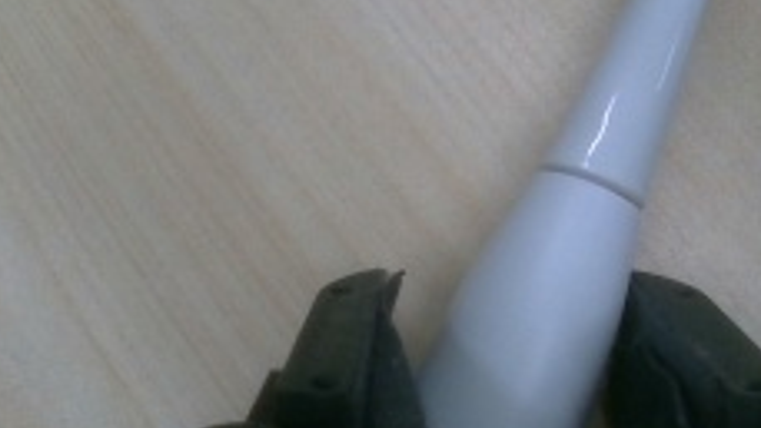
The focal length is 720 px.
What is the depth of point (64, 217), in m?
0.120
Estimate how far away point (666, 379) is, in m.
0.079
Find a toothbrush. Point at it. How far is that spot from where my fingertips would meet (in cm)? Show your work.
Where the fingertips would meet: at (493, 333), depth ≈ 11.2 cm
Toothbrush: at (510, 376), depth ≈ 8.5 cm
Ahead = object depth − fingertip depth = 8.5 − 11.2 = -2.7 cm
Right of the fingertips ≈ 0.0 cm
Down from the fingertips ≈ 0.3 cm
Straight-line distance = √(ahead² + right² + down²) = √((-2.7)² + 0.0² + 0.3²) = 2.7 cm
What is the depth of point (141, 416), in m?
0.118
